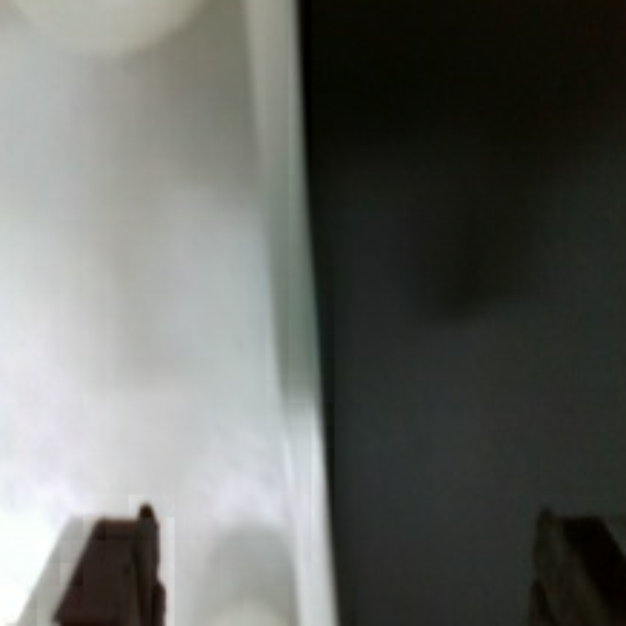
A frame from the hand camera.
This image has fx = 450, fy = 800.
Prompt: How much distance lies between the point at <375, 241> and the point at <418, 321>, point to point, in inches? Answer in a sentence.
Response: The distance of the point at <375, 241> from the point at <418, 321> is about 0.5 inches.

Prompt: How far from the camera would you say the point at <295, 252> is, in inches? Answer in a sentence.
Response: The range from the camera to the point at <295, 252> is 3.5 inches.

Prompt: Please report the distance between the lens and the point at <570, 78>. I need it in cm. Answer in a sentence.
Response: The point at <570, 78> lies at roughly 8.4 centimeters from the camera.

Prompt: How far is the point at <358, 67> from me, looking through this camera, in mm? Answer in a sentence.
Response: The point at <358, 67> appears at a camera distance of 83 millimeters.

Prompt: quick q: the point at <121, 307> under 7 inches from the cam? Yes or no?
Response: Yes.

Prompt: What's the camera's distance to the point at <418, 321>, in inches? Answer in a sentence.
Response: The distance between the lens and the point at <418, 321> is 3.7 inches.

